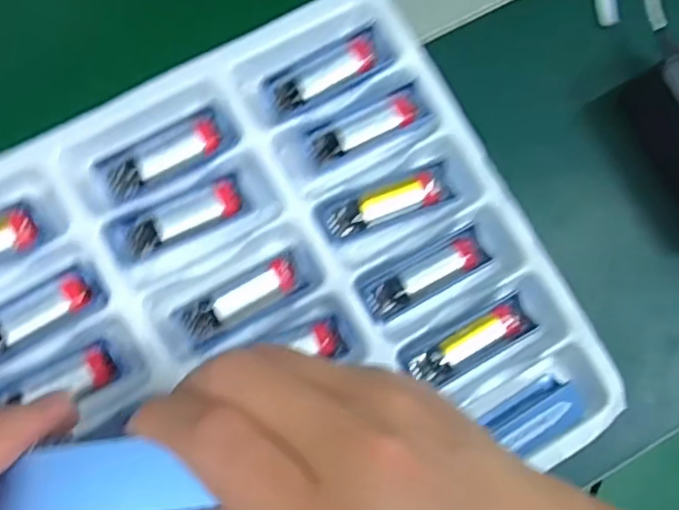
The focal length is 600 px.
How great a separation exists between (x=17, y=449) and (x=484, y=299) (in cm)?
26.3

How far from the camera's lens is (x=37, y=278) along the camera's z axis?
0.342 metres

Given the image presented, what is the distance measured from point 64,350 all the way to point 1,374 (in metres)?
0.035

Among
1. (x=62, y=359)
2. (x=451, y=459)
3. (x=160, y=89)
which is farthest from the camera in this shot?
(x=160, y=89)

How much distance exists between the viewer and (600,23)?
0.421 meters

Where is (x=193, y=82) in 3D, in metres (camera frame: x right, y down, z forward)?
(-0.087, -0.101, 0.370)

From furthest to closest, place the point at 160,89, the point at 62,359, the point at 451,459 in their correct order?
the point at 160,89, the point at 62,359, the point at 451,459

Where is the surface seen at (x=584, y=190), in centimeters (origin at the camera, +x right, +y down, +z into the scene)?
(17.7, -4.5, 43.9)

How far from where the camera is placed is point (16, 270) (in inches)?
13.55

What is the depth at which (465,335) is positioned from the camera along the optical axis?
358 millimetres

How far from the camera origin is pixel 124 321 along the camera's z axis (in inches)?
13.45

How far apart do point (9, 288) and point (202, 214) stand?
0.379ft

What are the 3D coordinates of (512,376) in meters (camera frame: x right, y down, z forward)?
(0.106, 0.075, 0.364)

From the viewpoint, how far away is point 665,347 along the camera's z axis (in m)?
0.376

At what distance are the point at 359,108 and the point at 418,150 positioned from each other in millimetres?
44

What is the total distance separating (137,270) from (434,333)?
17.9 centimetres

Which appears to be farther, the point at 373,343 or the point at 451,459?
the point at 373,343

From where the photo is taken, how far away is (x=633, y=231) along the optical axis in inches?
16.42

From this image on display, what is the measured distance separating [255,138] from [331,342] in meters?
0.129

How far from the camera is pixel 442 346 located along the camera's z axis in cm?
35.7

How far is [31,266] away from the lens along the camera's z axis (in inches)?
13.56
